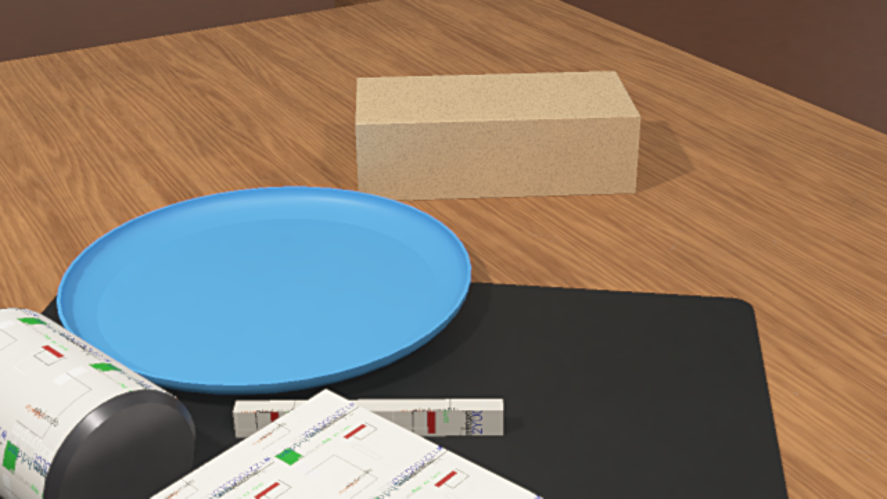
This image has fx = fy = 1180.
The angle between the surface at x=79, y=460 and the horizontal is 89 degrees.
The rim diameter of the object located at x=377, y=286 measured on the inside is 0.233m.
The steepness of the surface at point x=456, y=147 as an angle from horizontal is 90 degrees.
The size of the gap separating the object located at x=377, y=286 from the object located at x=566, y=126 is 0.020m.
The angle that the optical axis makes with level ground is 28 degrees.
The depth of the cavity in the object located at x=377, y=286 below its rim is 0.014m.
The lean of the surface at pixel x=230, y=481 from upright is 90 degrees.
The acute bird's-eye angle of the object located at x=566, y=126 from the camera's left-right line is 3 degrees.
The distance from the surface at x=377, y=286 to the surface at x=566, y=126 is 0.186m.
